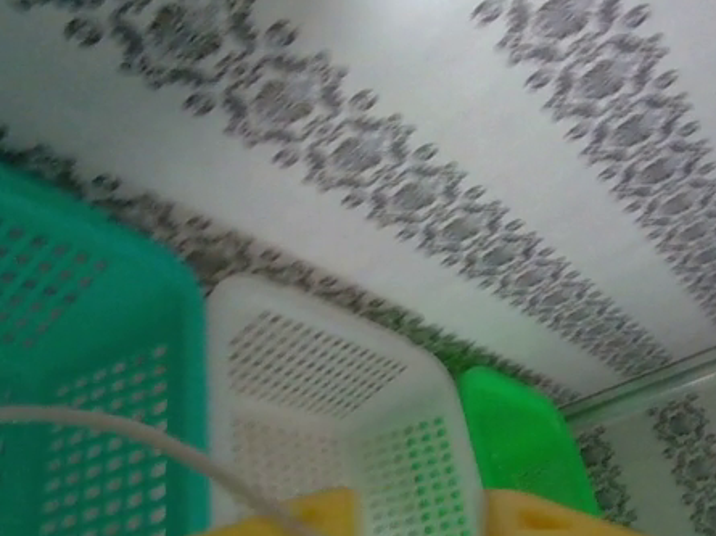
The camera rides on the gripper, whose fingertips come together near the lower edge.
Query: How far must the jaws travel forward to reach the level of the teal basket seen at column 44, row 306? Use m. Number only.
Result: 0.223
Query: Would you need to slide right to line up with the teal basket seen at column 44, row 306?
Result: nope
Query: left/right distance from the fingertips to the white basket seen at column 325, row 399
Use m. Number only. Positive means left.
Result: +0.076
Query: What distance separates the white basket seen at column 325, row 399 from the camera? Use m. Number only.
Result: 0.519
